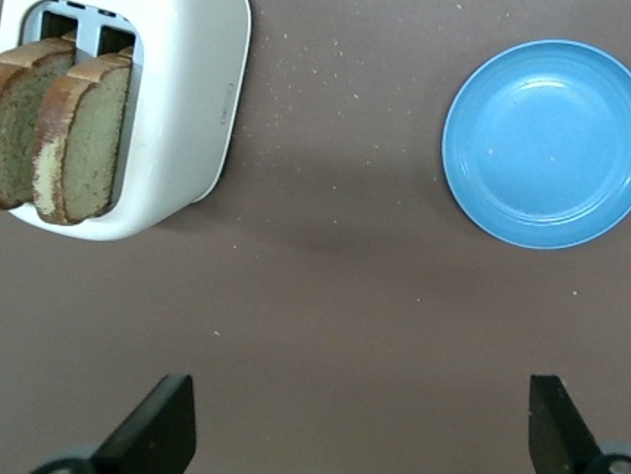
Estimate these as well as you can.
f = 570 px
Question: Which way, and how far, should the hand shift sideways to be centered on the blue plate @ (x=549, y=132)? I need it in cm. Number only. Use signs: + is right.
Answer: 15.2

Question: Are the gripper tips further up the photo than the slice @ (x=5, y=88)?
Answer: no

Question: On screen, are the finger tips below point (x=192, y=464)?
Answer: no

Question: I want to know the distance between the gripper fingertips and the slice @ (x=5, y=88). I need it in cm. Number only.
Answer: 30.2

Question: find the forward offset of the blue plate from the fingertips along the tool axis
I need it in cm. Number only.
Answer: 38.5

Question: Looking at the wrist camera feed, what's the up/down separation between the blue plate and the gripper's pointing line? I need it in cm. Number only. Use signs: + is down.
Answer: -6.6

